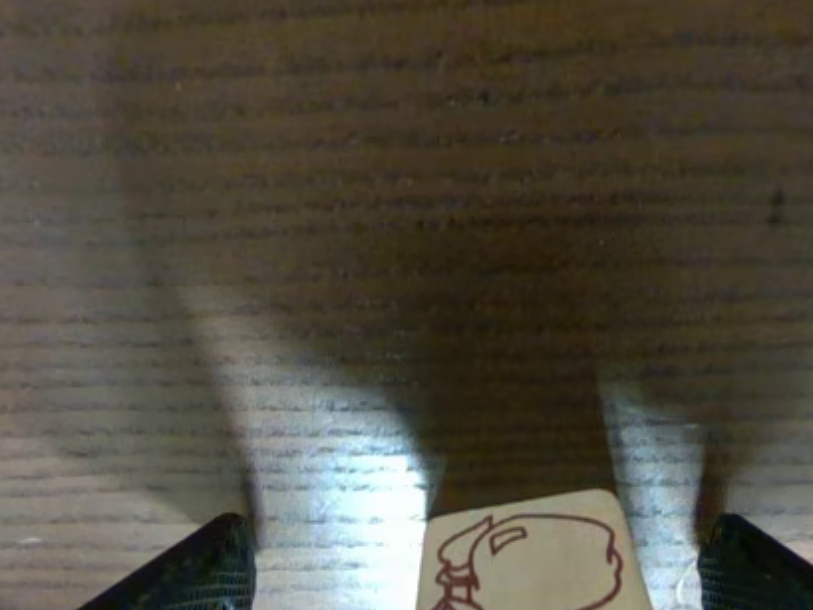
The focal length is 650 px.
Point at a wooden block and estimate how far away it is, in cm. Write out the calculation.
Position in the image: (533, 603)
Opposite edges: (421, 585), (645, 587)
Size in the image = sqrt((645 - 421)^2 + (587 - 585)^2) = 224 px
Actual size ≈ 2.8 cm
Distance = focal length * actual size / size in the image = 650 * 2.8 / 224 = 8.1 cm
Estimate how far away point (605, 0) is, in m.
0.068
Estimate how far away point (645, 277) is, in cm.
8.1
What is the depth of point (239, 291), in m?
0.081
